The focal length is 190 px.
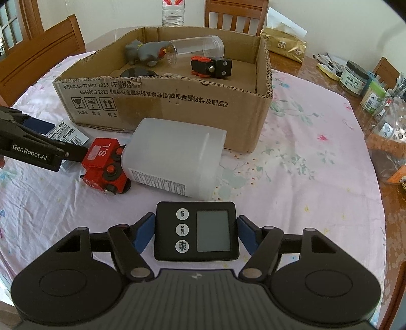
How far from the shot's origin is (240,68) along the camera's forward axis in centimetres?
29.7

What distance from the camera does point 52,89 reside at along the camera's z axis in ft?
0.936

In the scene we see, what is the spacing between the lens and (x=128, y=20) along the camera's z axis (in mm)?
990

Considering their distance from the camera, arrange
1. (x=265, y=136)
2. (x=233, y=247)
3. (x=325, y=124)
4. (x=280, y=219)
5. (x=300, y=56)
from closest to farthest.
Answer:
(x=233, y=247), (x=280, y=219), (x=265, y=136), (x=325, y=124), (x=300, y=56)

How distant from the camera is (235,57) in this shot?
0.320 metres

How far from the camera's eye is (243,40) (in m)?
0.286

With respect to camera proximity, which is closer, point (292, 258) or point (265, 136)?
point (292, 258)

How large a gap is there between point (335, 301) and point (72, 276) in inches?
3.25

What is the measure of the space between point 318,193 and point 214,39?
28.7 cm

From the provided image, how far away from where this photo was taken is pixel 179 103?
0.532 feet

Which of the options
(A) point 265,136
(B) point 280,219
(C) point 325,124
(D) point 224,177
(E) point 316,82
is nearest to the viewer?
(B) point 280,219

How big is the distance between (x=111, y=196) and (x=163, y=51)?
243 millimetres

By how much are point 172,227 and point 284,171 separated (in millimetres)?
136

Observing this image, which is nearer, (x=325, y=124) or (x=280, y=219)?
(x=280, y=219)

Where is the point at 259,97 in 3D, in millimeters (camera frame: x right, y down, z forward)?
(50, -61, 137)

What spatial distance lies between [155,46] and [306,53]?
122.4 cm

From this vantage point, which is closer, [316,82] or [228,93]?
[228,93]

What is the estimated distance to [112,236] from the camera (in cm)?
8.0

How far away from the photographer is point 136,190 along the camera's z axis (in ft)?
0.577

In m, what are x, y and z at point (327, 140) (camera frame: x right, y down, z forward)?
(0.192, -0.049, 0.226)

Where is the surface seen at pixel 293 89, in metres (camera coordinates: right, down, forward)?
(0.180, -0.157, 0.293)

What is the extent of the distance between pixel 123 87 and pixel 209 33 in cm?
24.8

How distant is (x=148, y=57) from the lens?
25.5cm
